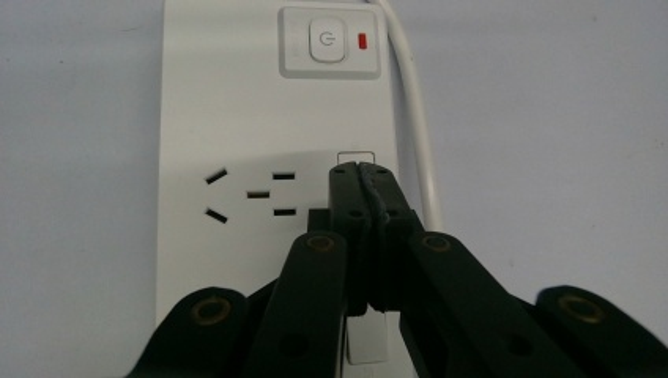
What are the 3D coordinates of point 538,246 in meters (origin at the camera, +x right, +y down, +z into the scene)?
(0.094, 0.026, 0.157)

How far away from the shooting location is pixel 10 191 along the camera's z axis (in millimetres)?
131

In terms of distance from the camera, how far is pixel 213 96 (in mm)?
123

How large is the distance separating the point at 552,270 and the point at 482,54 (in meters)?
0.108

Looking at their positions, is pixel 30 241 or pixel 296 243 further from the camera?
pixel 30 241

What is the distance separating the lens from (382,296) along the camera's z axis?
0.081m

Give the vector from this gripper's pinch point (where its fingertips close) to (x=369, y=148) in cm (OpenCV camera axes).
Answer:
(0.3, -1.7, 1.6)

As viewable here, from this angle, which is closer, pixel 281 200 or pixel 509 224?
pixel 281 200

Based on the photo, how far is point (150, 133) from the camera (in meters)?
0.141

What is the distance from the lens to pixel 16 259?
0.128 metres

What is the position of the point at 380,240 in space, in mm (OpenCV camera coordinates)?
(11, 12, 79)

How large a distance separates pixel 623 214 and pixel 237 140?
183 millimetres

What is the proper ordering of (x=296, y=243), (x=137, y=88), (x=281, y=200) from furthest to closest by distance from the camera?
(x=137, y=88)
(x=281, y=200)
(x=296, y=243)

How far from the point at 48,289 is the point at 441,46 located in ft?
0.644

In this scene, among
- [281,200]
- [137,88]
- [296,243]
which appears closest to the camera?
[296,243]

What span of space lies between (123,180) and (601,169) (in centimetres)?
21.9

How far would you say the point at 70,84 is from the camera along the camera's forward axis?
0.140m

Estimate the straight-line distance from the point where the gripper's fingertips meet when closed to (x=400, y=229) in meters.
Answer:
0.035

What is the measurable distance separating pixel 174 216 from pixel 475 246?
12.4 cm

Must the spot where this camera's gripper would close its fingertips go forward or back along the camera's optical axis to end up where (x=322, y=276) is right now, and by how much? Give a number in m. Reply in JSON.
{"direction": "back", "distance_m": 0.047}

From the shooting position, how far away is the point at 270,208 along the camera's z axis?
0.120 meters

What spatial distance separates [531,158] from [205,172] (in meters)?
0.146

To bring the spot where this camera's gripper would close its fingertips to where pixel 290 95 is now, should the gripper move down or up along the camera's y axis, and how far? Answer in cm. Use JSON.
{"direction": "up", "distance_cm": 3.7}

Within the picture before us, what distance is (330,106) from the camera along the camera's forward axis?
12.7 cm

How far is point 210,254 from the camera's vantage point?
11.5 cm

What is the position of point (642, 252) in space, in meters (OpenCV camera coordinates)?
(0.148, 0.031, 0.163)

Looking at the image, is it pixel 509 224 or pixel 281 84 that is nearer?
pixel 281 84
